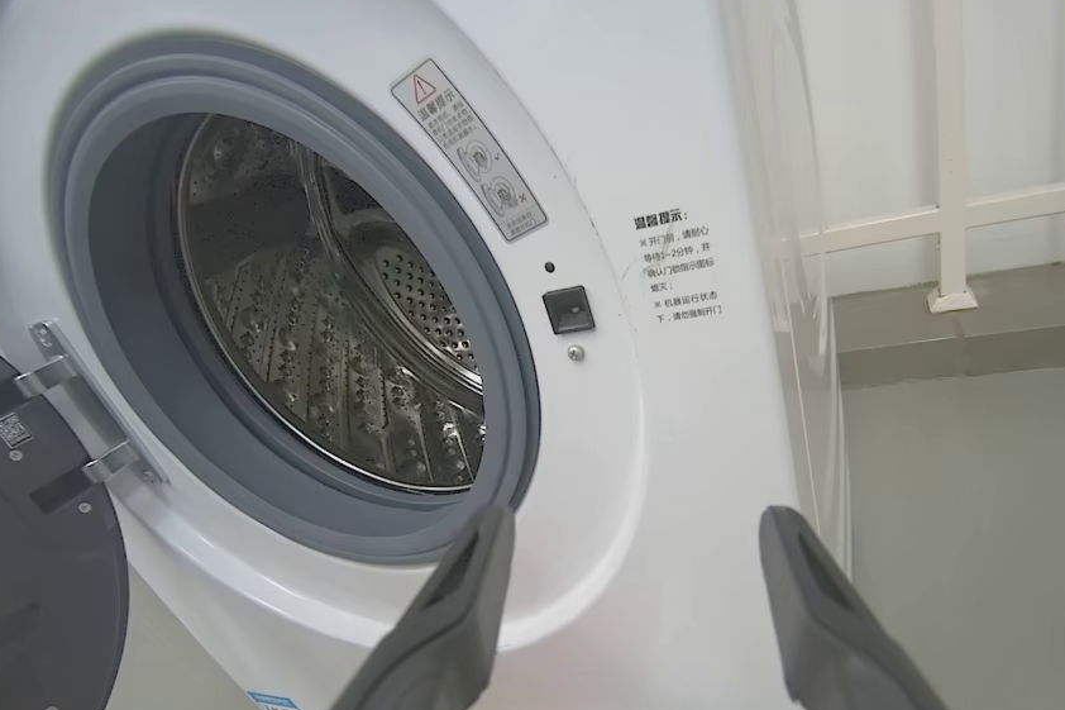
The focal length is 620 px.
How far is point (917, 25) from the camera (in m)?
0.777
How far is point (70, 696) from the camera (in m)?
0.412
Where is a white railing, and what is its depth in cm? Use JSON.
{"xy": [964, 213], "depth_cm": 86.1}
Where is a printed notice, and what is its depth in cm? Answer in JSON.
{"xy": [677, 238], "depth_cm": 23.9}
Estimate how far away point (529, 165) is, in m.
0.257
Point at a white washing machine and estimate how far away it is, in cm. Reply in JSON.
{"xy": [362, 223], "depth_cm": 66.2}
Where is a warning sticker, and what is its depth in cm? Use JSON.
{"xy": [424, 90], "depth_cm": 25.3}
